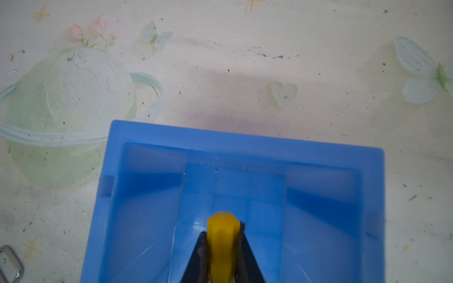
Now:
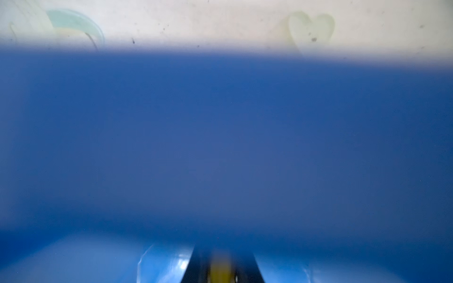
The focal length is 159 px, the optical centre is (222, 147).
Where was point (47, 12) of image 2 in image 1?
[130, 74]
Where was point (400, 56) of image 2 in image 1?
[335, 109]
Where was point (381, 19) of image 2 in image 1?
[323, 88]
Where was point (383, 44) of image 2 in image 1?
[325, 102]
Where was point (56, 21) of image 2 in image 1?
[135, 79]
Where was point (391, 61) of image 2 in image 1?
[330, 111]
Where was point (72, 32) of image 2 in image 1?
[144, 86]
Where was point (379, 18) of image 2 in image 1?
[322, 87]
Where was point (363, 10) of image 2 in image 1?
[313, 83]
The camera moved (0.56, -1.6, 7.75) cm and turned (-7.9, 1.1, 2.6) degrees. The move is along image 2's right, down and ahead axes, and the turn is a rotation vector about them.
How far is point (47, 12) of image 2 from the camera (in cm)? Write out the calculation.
Match in image 1: (130, 74)
Lens distortion: small, but non-square pixels can throw off triangulation
Estimated depth ≈ 13.7 cm
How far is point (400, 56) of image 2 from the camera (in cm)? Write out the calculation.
Match in image 1: (335, 109)
Lens distortion: small, but non-square pixels can throw off triangulation
Estimated depth ≈ 11.5 cm
